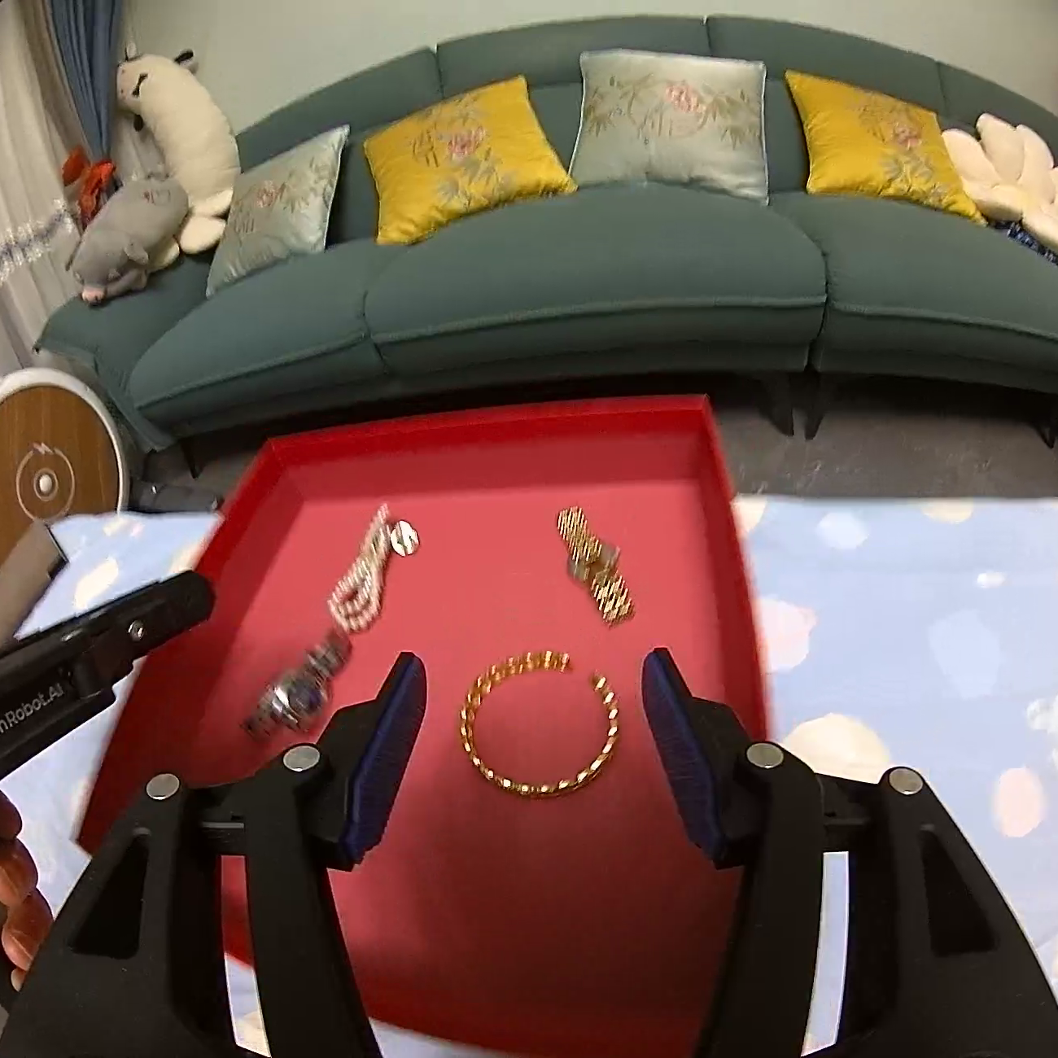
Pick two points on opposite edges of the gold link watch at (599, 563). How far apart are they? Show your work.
Real size: about 2.3 cm
Edges: (568, 572), (619, 558)
Size in the image = sqrt((619 - 568)^2 + (572 - 558)^2) = 53 px
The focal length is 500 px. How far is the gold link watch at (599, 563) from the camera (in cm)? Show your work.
Depth = focal length * real size / size in the image = 500 * 2.3 / 53 = 21.7 cm
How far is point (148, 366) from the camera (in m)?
0.847
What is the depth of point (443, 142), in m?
0.825
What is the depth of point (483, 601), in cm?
22.0
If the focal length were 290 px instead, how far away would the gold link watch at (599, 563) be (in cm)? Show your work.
Depth = focal length * real size / size in the image = 290 * 2.3 / 53 = 12.6 cm
